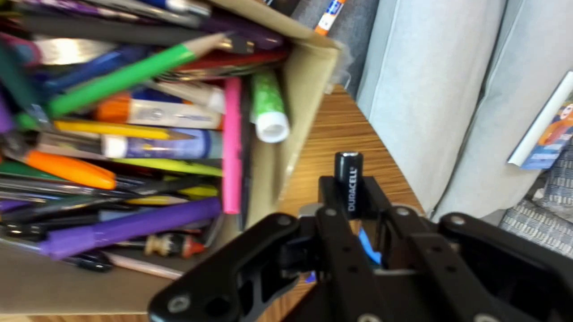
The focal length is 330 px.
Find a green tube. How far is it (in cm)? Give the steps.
Position in the image: (268, 100)
Endpoints: (264, 70), (274, 142)
Span in pixels = sqrt((274 - 264)^2 + (142 - 70)^2) = 73 px
Real span: about 5.2 cm
Distance = focal length * real span / span in pixels = 330 * 5.2 / 73 = 23.5 cm
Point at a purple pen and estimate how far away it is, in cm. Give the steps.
Position in the image: (134, 228)
Endpoints: (128, 215), (133, 238)
Span in pixels = sqrt((133 - 128)^2 + (238 - 215)^2) = 24 px
Real span: about 1.6 cm
Distance = focal length * real span / span in pixels = 330 * 1.6 / 24 = 22.0 cm
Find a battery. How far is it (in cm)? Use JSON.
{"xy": [348, 167], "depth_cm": 15.6}
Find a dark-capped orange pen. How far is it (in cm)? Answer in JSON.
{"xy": [72, 170], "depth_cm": 20.2}
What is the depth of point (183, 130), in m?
0.238
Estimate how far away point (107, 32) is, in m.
0.173
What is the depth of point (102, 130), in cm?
20.1
